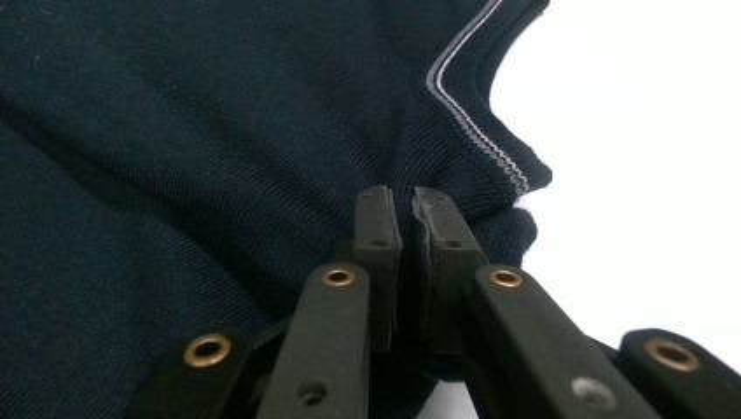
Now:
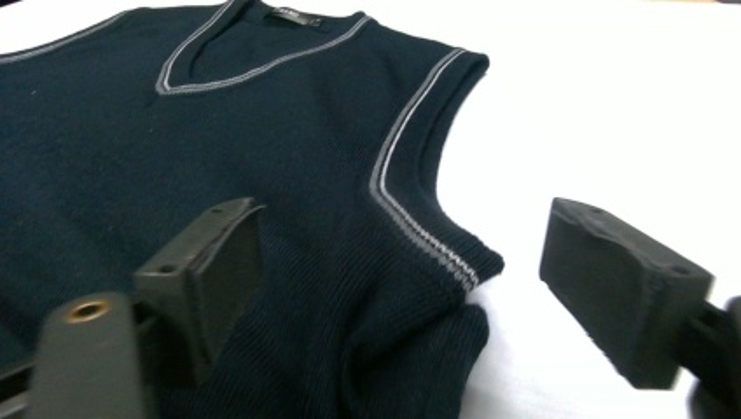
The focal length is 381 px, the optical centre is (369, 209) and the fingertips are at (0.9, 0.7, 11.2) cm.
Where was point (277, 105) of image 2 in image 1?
[330, 10]
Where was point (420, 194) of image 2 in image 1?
[478, 99]
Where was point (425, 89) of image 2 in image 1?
[483, 17]
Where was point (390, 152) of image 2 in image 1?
[446, 63]
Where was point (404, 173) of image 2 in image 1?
[461, 78]
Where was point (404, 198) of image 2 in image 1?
[463, 100]
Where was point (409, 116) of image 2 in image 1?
[466, 38]
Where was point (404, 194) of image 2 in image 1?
[463, 97]
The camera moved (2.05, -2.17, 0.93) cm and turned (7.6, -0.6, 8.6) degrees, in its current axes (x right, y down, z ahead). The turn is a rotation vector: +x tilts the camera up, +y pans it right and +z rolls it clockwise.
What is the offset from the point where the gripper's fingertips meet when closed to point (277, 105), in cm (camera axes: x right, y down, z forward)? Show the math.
In image 1: (330, 10)
Lens distortion: small
With the camera's turn undone = (330, 10) rotated by (-7.6, 0.6, -8.6) degrees = (312, 78)
Shift in x = 312 − 277 = 35 px
Pixels from centre = 312 − 369 = -57 px
Depth = (focal length × move right − pixels from centre × move ahead) ÷ shift = (381 × 2.05 − (-57) × 0.93) ÷ 35 = (781.05 − (-53.01)) ÷ 35 = 834.06 ÷ 35 = 23.8 cm
Right of the camera = (x − centre x) × depth ÷ focal length = (277 − 369) × 23.8 ÷ 381 = -5.7 cm
Down from the camera = (y − centre y) × depth ÷ focal length = (105 − 209) × 23.8 ÷ 381 = -6.5 cm
From the fingertips = (right, down, depth) − fingertips = (-5.7, -6.5, 23.8) − (0.9, 0.7, 11.2) = (-6.6, -7.2, 12.6) cm
Between the fingers? no
